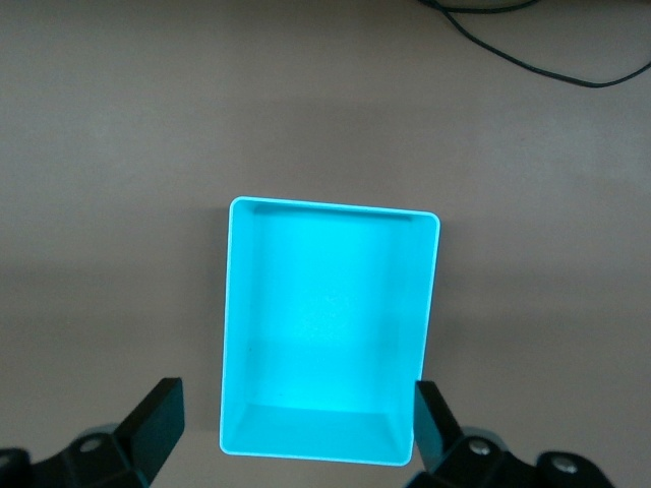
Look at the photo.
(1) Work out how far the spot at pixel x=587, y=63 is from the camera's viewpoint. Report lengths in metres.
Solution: 0.479 metres
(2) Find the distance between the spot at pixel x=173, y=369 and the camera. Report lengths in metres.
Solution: 0.533 metres
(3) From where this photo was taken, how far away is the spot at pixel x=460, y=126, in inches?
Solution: 19.2 inches
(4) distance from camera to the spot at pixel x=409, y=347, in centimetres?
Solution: 47.6 centimetres
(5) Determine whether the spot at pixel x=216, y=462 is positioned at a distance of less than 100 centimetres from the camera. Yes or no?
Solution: yes
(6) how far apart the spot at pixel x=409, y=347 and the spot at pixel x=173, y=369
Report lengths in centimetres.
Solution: 31.7 centimetres
